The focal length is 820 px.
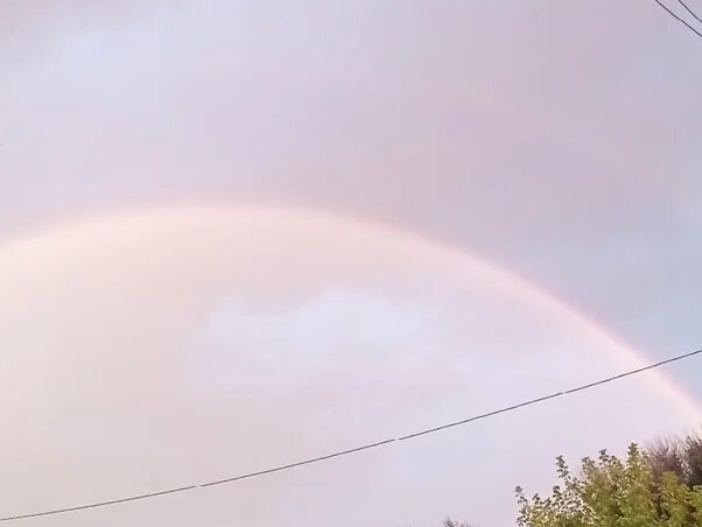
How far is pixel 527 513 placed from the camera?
17.1 m

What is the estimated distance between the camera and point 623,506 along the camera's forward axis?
15.9m

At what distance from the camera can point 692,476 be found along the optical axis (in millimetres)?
26170

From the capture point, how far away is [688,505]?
1692cm
